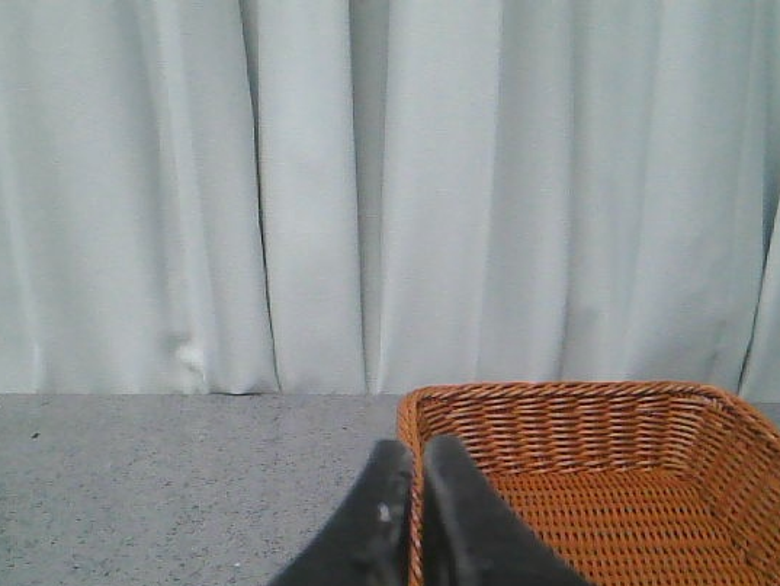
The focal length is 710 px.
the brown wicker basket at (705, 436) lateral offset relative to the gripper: right: 211 mm
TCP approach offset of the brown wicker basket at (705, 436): 348 mm
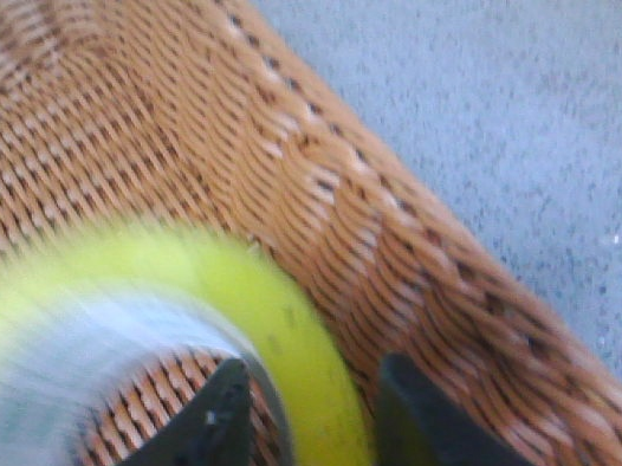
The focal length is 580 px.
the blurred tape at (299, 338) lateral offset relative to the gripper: left: 2 mm
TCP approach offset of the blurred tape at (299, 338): 18 mm
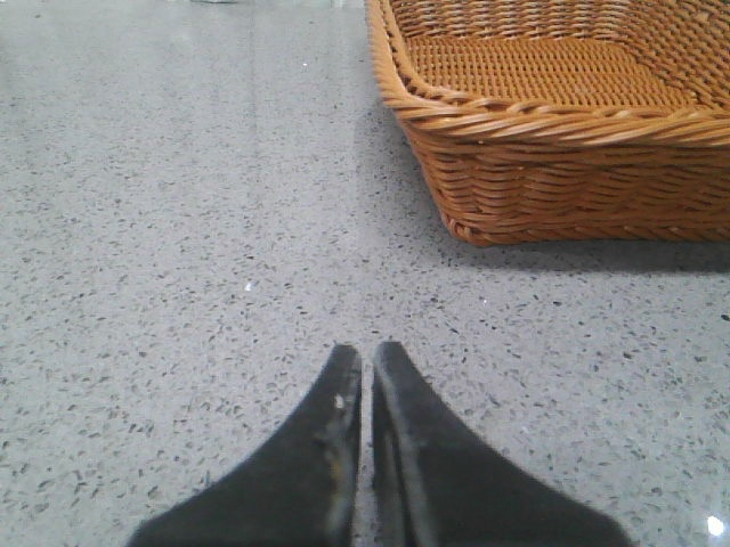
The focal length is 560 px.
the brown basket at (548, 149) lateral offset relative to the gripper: right: 62 mm
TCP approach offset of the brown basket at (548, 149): 88 mm
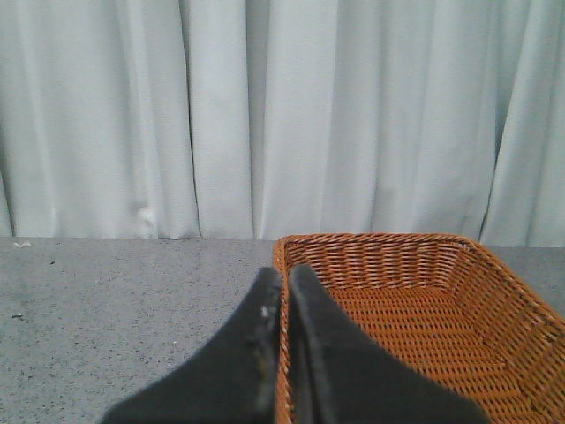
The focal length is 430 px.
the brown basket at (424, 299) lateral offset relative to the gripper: right: 165 mm
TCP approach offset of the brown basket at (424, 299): 323 mm
